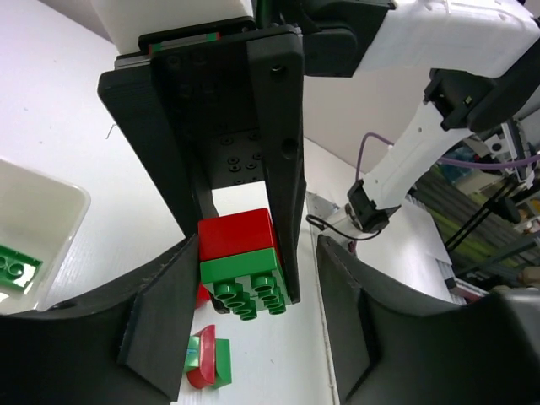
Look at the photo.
[request] From the camera's perspective, if the gripper moves sideways to knock the green brick at pixel x=224, y=370 aside, is the gripper side closest to the green brick at pixel x=224, y=370 its right or left?
[reply] left
[request] Using screen coordinates where y increases downward, is the dy needed to move a cursor from the green brick at pixel x=224, y=370 to the red block at pixel x=237, y=234 positive or negative?
[reply] negative
[request] Is the statement 'the green brick at pixel x=224, y=370 is to the right of the gripper, as the camera sees it' true or false?
[reply] false
[request] Flicking between left and right images of a stereo camera here, which would appear to jump less: the green brick at pixel x=224, y=370 or the red block at pixel x=237, y=234?
[reply] the green brick
[request] If a ripple spread out evenly in all directions from the camera, which object would it pass second, the green brick at pixel x=224, y=370 or the red block at pixel x=237, y=234?
[reply] the green brick
